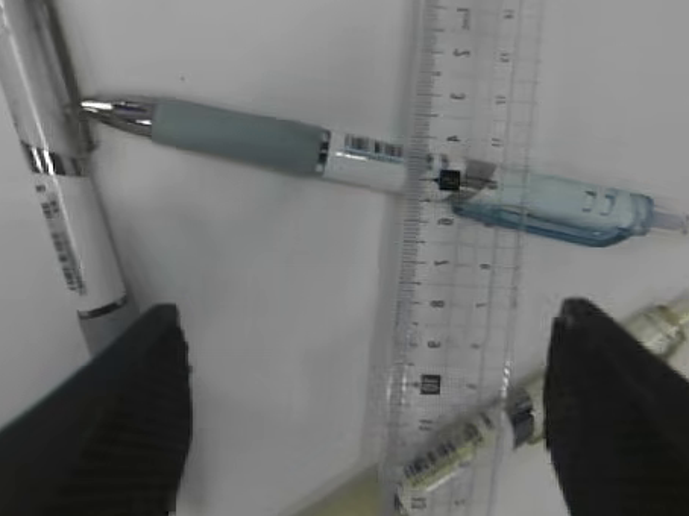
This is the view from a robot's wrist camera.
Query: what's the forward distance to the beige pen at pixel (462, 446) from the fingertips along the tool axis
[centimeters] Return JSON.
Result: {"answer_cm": 4.1}
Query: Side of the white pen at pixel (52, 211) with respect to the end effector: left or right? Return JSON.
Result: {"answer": "left"}
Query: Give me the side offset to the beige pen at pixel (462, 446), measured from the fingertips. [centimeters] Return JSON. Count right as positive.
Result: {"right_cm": 2.4}
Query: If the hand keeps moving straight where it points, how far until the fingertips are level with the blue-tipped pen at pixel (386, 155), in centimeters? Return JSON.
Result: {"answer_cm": 6.3}
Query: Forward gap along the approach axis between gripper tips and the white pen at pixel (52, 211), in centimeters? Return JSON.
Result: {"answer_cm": 5.1}
